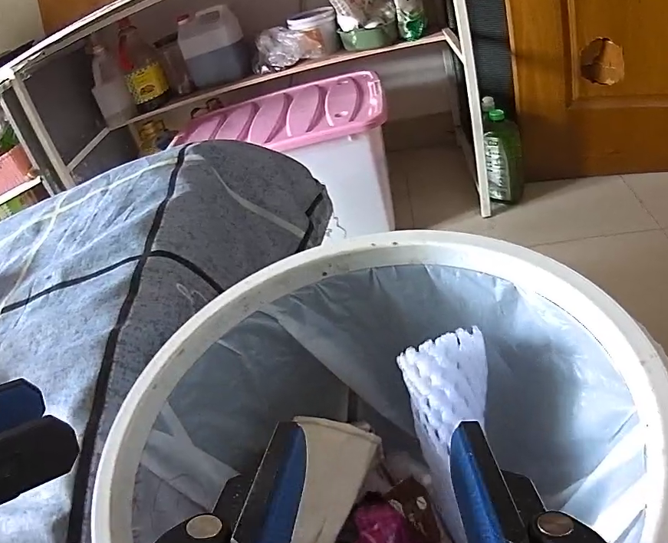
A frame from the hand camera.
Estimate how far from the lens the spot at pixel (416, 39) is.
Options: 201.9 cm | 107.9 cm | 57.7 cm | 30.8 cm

107.9 cm

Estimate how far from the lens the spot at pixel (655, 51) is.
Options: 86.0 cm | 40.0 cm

86.0 cm

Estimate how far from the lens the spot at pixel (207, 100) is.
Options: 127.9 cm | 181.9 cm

127.9 cm

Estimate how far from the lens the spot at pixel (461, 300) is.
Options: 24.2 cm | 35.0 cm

24.2 cm

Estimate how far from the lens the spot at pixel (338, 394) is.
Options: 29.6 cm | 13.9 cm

29.6 cm

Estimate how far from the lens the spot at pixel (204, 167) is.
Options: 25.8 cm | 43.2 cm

43.2 cm

